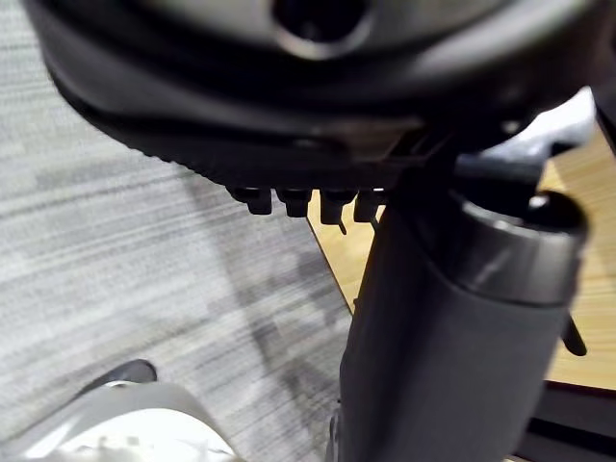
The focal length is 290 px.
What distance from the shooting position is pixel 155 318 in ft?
1.824

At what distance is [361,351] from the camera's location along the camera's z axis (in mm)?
71

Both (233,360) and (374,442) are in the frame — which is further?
(233,360)

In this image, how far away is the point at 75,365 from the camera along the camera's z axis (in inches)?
19.63

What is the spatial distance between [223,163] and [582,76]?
0.216 ft

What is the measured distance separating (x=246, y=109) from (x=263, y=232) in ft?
2.054

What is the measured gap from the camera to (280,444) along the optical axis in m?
0.598

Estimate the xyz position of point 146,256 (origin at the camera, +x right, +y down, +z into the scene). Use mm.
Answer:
(-340, 16, 571)

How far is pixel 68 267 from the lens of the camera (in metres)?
0.523

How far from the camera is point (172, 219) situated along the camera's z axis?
0.600 metres

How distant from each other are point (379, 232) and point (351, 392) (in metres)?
0.042

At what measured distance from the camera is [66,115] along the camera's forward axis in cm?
56.8

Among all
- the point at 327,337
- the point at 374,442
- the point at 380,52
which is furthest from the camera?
the point at 327,337

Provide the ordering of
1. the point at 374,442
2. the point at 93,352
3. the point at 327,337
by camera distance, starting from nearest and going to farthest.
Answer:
the point at 374,442 → the point at 93,352 → the point at 327,337

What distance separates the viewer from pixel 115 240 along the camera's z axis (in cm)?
55.8

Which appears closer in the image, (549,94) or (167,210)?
(549,94)

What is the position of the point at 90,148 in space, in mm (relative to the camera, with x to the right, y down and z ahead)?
(-453, -198, 573)

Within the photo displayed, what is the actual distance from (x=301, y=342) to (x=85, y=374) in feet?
1.291

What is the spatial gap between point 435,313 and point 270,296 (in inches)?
24.04

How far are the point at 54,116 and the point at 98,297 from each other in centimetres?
36.8

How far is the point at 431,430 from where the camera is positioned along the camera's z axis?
60 millimetres

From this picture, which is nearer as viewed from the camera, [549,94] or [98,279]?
[549,94]

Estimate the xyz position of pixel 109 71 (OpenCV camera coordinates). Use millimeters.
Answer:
(-33, -27, 44)
